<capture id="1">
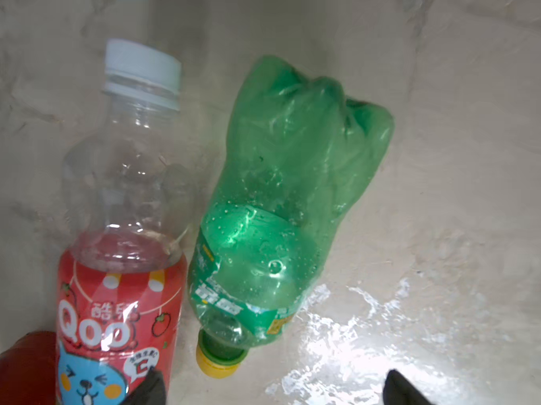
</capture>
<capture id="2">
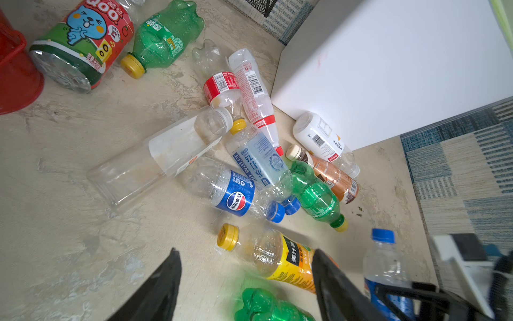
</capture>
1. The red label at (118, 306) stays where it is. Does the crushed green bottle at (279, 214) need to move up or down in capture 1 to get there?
Down.
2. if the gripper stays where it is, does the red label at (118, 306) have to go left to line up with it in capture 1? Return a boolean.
False
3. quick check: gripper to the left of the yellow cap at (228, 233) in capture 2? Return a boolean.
False
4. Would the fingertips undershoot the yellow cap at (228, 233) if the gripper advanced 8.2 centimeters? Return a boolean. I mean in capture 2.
True
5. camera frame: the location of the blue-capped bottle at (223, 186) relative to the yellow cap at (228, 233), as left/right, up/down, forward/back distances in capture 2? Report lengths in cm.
0.7 centimeters to the left, 5.7 centimeters up and 0.0 centimeters forward.
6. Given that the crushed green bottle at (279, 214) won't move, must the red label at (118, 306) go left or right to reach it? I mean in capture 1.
Right.
